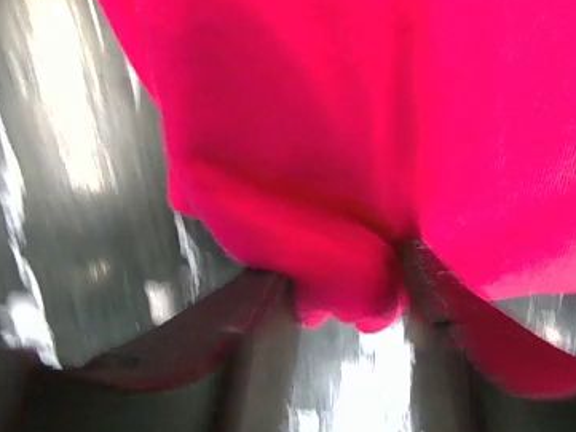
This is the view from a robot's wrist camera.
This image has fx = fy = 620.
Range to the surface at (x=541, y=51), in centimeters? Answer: Around 12.0 cm.
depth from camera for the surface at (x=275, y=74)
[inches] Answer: Roughly 4.7 in.
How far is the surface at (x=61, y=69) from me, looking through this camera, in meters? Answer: Close to 0.130 m.
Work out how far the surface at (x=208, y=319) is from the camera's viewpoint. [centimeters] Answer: The depth is 9.5 cm.
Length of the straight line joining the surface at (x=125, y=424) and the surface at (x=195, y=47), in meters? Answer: About 0.084 m.
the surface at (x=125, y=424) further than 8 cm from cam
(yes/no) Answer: No
